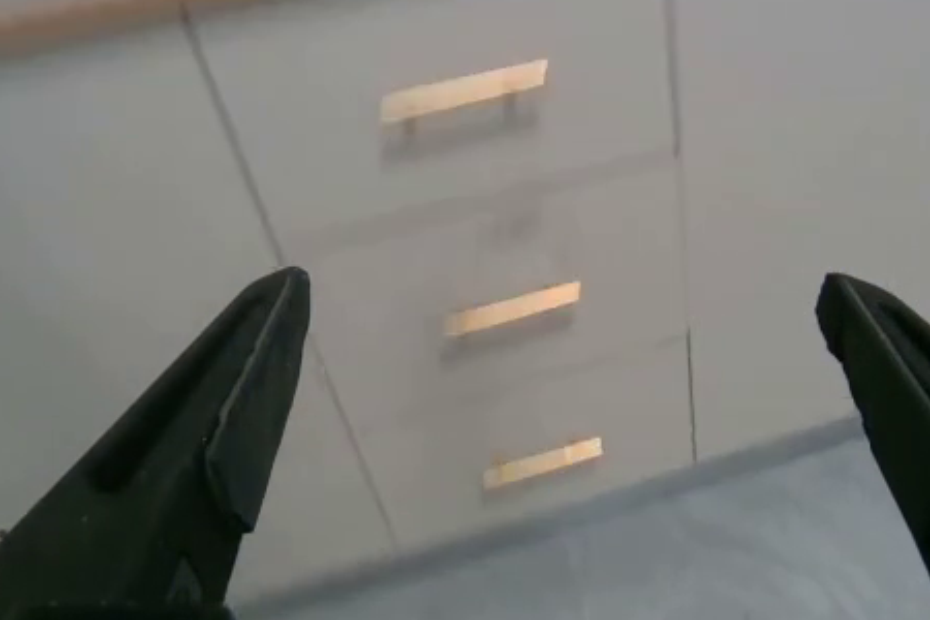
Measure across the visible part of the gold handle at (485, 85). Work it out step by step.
Actual size: about 15.1 cm
Edge pixels: (381, 111), (545, 71)
Apparent size = sqrt((545 - 381)^2 + (111 - 71)^2) = 169 px
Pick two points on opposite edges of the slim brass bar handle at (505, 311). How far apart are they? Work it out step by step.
Actual size: about 14.5 cm
Edge pixels: (445, 328), (579, 292)
Apparent size = sqrt((579 - 445)^2 + (328 - 292)^2) = 139 px
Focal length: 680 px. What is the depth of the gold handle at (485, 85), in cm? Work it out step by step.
Distance from the camera = focal length * actual size / apparent size = 680 * 15.1 / 169 = 60.8 cm
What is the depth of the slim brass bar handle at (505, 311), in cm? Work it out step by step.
Distance from the camera = focal length * actual size / apparent size = 680 * 14.5 / 139 = 70.9 cm
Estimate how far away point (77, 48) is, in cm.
51.0
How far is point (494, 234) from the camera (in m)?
0.668
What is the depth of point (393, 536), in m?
0.820
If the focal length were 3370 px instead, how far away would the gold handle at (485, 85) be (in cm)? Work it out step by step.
Distance from the camera = focal length * actual size / apparent size = 3370 * 15.1 / 169 = 301.1 cm
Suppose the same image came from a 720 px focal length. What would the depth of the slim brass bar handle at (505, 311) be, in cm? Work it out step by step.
Distance from the camera = focal length * actual size / apparent size = 720 * 14.5 / 139 = 75.1 cm
